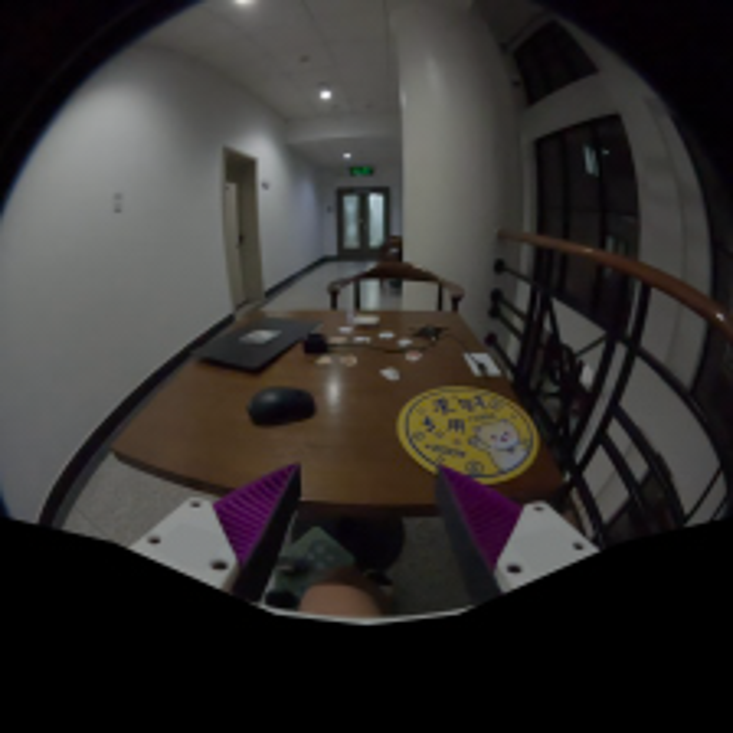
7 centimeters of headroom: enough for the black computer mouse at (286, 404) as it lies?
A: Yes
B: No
A
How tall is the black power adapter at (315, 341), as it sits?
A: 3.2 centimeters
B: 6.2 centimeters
A
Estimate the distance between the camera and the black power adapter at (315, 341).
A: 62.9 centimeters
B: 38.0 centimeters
A
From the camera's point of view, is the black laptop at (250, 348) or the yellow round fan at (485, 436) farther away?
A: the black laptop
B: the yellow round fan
A
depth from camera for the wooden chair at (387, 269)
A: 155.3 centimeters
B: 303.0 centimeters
A
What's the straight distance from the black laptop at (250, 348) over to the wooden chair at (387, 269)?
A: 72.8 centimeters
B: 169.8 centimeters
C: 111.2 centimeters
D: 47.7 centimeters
C
